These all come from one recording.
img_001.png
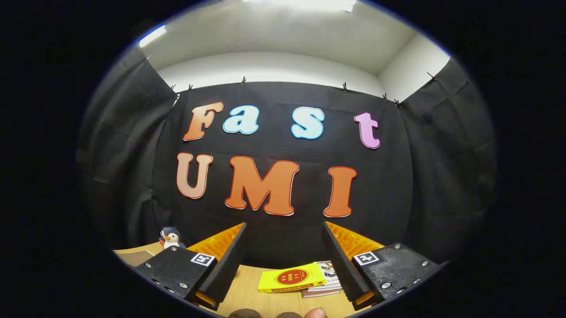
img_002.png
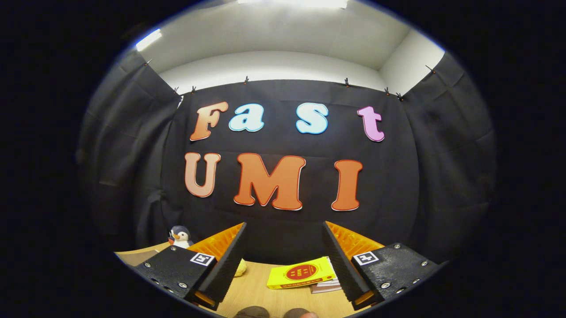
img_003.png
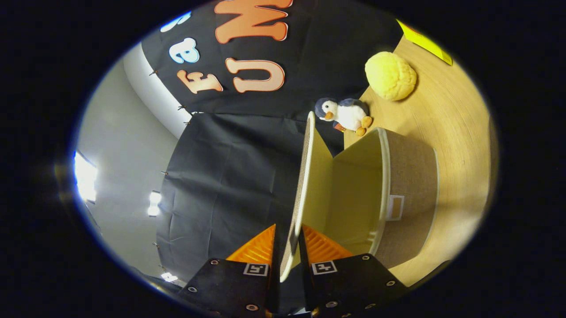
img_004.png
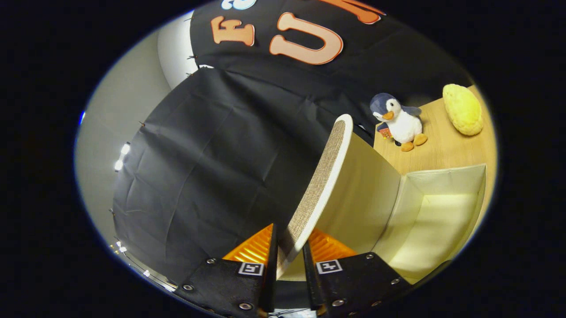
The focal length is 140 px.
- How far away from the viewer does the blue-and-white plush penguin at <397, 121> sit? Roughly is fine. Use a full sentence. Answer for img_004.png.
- The blue-and-white plush penguin at <397, 121> appears at a camera distance of 0.33 m.
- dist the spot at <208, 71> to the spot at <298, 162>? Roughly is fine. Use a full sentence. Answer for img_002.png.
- Going straight from the spot at <208, 71> to the spot at <298, 162> covers 1.94 m.
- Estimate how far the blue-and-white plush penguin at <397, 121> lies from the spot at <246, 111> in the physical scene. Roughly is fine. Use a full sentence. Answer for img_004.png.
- The straight-line distance between the spot at <246, 111> and the blue-and-white plush penguin at <397, 121> is 0.76 m.
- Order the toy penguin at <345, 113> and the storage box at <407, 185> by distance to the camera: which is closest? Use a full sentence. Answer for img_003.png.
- In the comparison between the toy penguin at <345, 113> and the storage box at <407, 185>, the closer to the camera is the storage box.
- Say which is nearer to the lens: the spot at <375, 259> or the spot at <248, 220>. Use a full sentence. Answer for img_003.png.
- Measured from the camera, the closer of the spot at <375, 259> and the spot at <248, 220> is the spot at <375, 259>.
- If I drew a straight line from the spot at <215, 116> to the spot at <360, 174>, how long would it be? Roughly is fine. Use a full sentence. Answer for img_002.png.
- In the real scene, the spot at <215, 116> and the spot at <360, 174> are separated by 1.08 m, point to point.
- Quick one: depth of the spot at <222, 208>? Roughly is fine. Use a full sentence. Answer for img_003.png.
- The spot at <222, 208> sits 0.82 m from the camera.
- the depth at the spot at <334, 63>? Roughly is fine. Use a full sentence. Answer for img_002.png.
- By my estimate, the spot at <334, 63> is 1.36 m from the camera.
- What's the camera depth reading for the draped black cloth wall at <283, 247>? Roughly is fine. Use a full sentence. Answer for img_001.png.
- By my estimate, the draped black cloth wall at <283, 247> is 0.63 m from the camera.
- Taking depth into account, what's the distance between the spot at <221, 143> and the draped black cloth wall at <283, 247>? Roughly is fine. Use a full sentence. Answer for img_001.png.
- Measured in 3D, the distance from the spot at <221, 143> to the draped black cloth wall at <283, 247> is 0.77 m.
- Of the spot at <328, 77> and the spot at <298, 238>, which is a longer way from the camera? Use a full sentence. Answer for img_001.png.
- Between the spot at <328, 77> and the spot at <298, 238>, the object deeper in the scene is the spot at <328, 77>.
